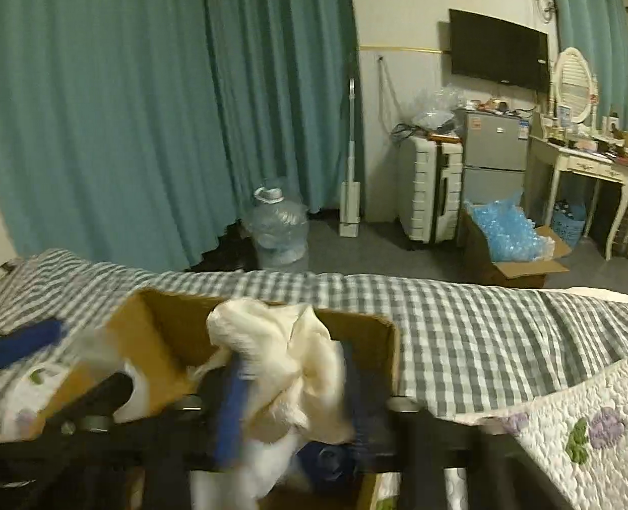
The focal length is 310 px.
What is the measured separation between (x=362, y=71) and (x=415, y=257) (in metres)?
1.138

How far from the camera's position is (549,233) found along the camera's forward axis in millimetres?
1339

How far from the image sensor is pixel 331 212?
84.89 inches

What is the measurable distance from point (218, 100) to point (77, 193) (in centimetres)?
122.8

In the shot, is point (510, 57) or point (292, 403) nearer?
point (292, 403)

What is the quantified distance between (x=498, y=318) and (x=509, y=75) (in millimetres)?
1865

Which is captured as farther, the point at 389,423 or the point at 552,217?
the point at 552,217

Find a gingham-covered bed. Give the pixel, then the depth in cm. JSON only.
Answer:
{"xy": [472, 329], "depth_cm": 30.2}

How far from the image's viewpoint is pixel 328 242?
1.880 meters

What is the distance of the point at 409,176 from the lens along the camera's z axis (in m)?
1.623

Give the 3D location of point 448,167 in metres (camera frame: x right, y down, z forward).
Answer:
(0.688, -0.447, 1.435)

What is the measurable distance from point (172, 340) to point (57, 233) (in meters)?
0.821

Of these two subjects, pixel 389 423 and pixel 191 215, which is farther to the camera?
pixel 191 215

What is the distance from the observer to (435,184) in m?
1.504

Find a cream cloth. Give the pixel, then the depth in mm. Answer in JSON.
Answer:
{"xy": [291, 349], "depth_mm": 115}

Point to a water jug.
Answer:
(278,229)

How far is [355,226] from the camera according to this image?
1.953 m

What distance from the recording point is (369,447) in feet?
0.215

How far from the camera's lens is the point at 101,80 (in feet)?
2.670

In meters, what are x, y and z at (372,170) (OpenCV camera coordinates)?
(0.375, -0.541, 1.915)
